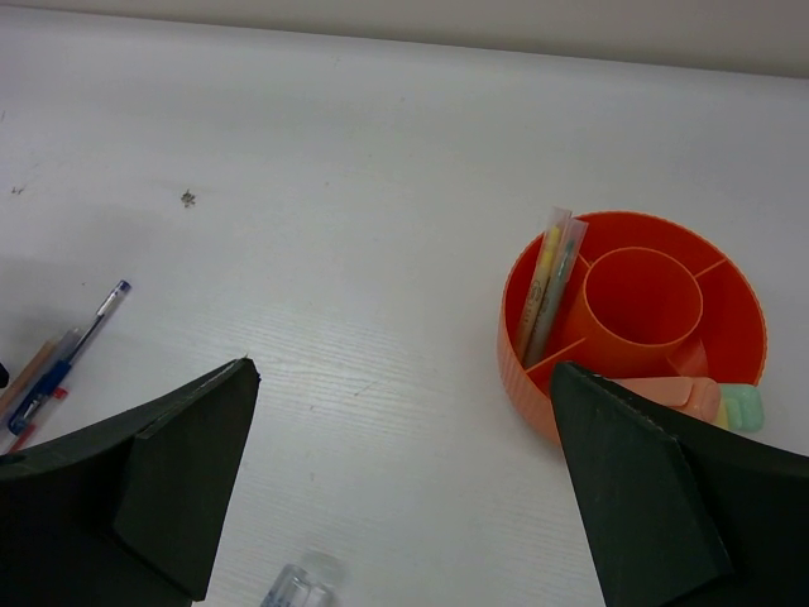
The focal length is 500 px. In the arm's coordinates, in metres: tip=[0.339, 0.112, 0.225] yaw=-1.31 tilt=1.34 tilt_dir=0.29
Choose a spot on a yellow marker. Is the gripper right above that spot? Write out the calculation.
Yellow marker: pixel (554, 234)
Where the gripper would land: (434, 481)
Offset right in the image ≈ 0.082 m
Offset up in the image ≈ 0.131 m
Image right, in the arm's axes = (cos(yaw), sin(yaw)) = (cos(-1.31), sin(-1.31)) = (0.258, -0.966)
Image up, in the arm's axes = (-sin(yaw), cos(yaw)) = (0.966, 0.258)
Move = offset right × image right + offset up × image up = 0.082 × (0.258, -0.966) + 0.131 × (0.966, 0.258) = (0.148, -0.045) m
Goal = tip + move = (0.339, 0.112) + (0.148, -0.045) = (0.487, 0.067) m
Distance to move = √(0.148² + (-0.045)²) = 0.155 m
Lined up (within 0.02 m)? 0.155 ≥ 0.02, so no
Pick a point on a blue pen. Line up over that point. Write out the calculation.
Blue pen: pixel (48, 382)
Where the gripper would land: (434, 481)
Offset right in the image ≈ -0.315 m
Offset up in the image ≈ 0.078 m
Image right, in the arm's axes = (cos(yaw), sin(yaw)) = (cos(-1.31), sin(-1.31)) = (0.258, -0.966)
Image up, in the arm's axes = (-sin(yaw), cos(yaw)) = (0.966, 0.258)
Move = offset right × image right + offset up × image up = -0.315 × (0.258, -0.966) + 0.078 × (0.966, 0.258) = (-0.006, 0.324) m
Goal = tip + move = (0.339, 0.112) + (-0.006, 0.324) = (0.333, 0.436) m
Distance to move = √((-0.006)² + 0.324²) = 0.324 m
Lined up before moving (within 0.02 m)? 0.324 ≥ 0.02, so no
